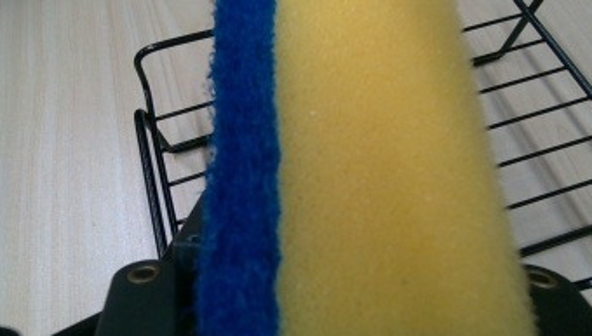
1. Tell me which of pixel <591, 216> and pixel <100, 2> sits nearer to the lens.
pixel <591, 216>
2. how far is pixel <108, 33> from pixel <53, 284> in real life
around 16.1 centimetres
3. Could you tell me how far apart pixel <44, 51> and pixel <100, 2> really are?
around 5.1 centimetres
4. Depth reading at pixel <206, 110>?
around 21.8 centimetres
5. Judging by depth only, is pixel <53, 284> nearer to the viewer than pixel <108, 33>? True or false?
true
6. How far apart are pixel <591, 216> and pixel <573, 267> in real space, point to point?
around 2.8 centimetres
